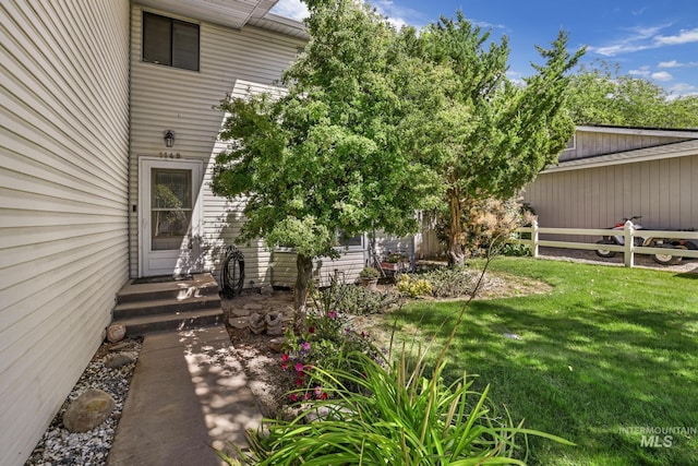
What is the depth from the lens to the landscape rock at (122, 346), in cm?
424.6
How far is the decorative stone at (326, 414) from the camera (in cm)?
229.7
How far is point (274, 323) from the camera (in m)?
4.758
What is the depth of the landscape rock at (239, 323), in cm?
514.5
